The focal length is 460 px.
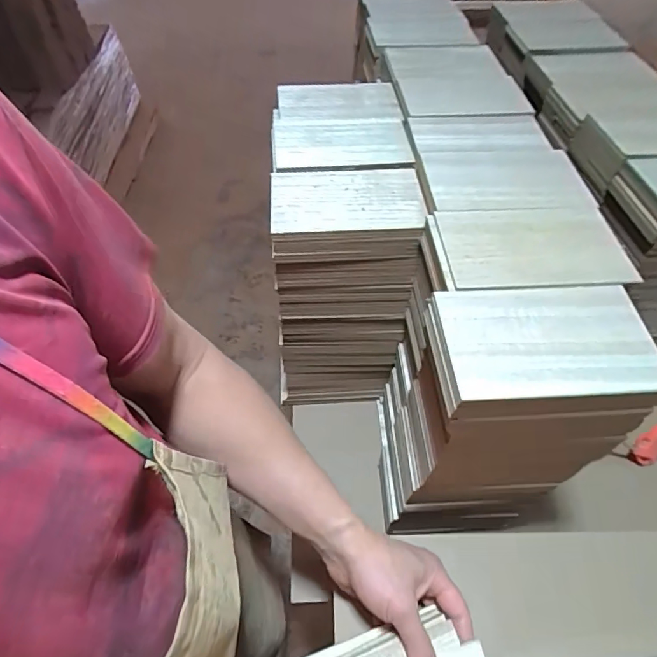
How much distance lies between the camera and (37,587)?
0.590 feet

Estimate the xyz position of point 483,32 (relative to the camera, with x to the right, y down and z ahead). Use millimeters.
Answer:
(284, -543, 836)

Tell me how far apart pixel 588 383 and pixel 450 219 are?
0.188 metres

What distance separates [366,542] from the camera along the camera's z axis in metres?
0.408

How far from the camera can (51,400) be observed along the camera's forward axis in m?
0.195

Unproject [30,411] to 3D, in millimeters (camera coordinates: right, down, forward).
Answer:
(-120, 34, 185)

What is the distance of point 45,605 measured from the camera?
7.21 inches

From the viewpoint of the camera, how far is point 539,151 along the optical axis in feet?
1.677

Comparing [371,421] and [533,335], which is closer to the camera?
[533,335]

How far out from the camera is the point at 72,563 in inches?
7.76

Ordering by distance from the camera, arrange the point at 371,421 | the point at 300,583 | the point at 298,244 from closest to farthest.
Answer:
the point at 298,244
the point at 300,583
the point at 371,421

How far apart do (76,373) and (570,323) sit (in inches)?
13.44

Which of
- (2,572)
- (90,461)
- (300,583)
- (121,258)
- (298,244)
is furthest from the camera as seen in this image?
(300,583)

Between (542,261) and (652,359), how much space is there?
0.113 m

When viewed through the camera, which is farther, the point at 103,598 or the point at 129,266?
the point at 129,266

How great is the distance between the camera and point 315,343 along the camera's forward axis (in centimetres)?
61.7

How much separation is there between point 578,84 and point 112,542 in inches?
33.50

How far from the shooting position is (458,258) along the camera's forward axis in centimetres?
39.9

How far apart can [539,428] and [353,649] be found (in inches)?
10.49

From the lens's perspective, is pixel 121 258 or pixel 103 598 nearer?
pixel 103 598

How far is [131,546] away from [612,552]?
515mm

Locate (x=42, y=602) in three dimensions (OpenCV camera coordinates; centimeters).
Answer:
(-11.4, 10.9, 18.2)

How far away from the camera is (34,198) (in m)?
0.203
